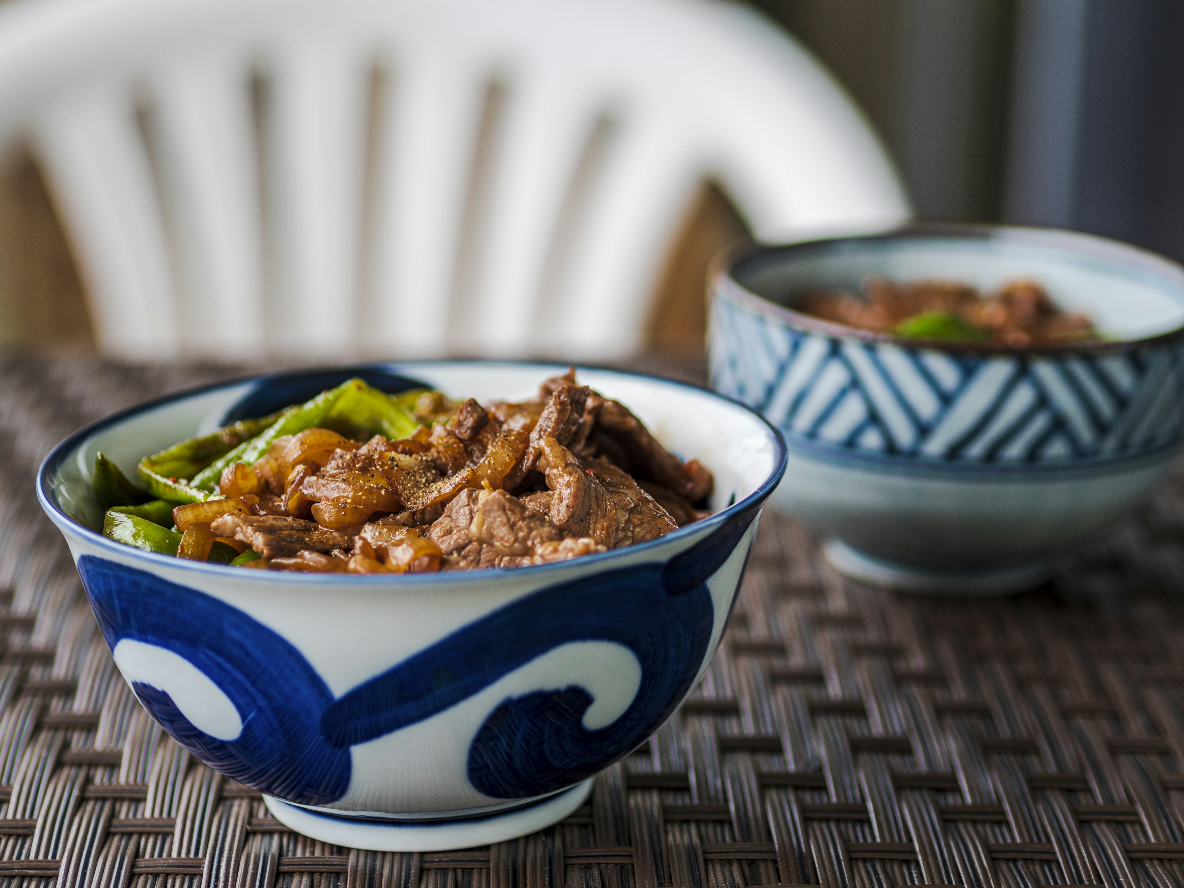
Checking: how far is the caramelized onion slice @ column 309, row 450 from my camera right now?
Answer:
0.408 meters
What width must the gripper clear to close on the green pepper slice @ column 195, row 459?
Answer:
0.013 meters
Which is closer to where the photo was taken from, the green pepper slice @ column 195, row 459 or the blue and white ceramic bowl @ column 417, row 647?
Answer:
the blue and white ceramic bowl
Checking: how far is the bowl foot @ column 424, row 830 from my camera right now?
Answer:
0.384 meters
